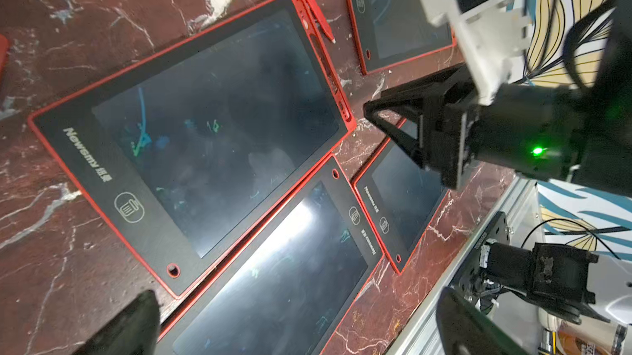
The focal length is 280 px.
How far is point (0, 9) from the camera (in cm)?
15.0
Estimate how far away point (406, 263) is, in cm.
36.1
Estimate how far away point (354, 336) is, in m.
0.310
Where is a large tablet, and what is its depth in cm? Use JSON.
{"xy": [185, 143], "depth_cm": 20.4}
